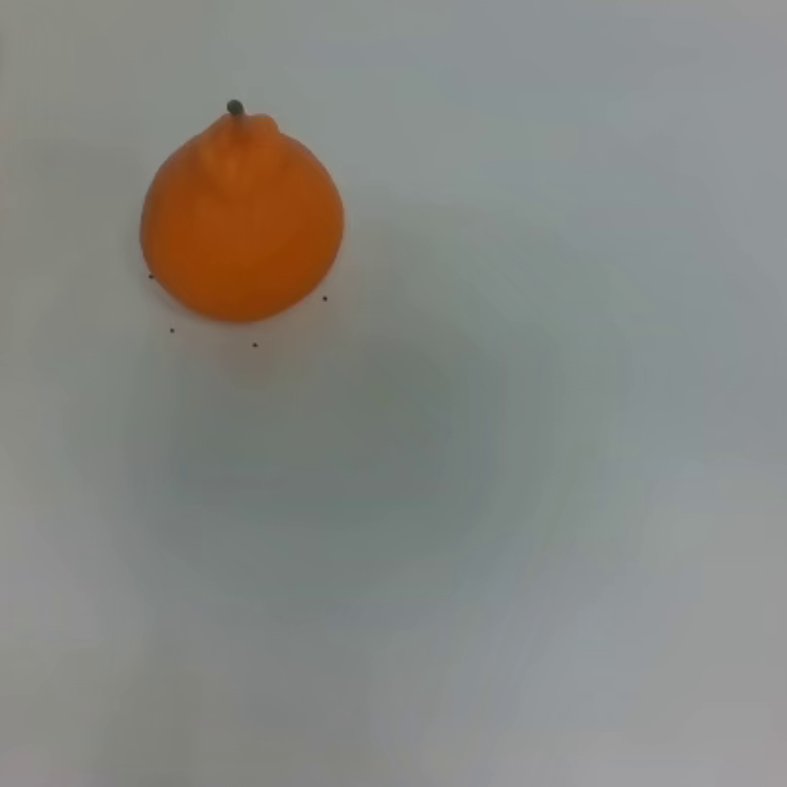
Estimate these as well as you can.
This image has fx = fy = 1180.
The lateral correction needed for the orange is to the left.
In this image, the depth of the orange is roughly 44.9 centimetres.
